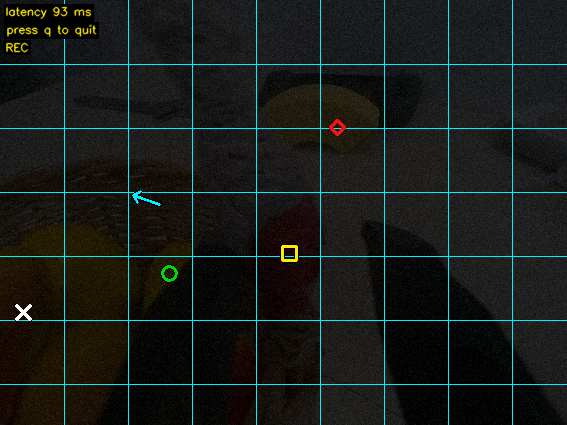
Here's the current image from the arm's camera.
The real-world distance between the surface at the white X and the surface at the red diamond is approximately 327 mm.
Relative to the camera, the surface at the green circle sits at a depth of 206 mm.
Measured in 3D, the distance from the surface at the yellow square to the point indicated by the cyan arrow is 173 mm.
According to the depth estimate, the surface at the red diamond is 392 mm from the camera.
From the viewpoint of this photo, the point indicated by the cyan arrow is 219 mm away.
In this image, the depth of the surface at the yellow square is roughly 74 mm.
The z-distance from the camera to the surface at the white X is 163 mm.
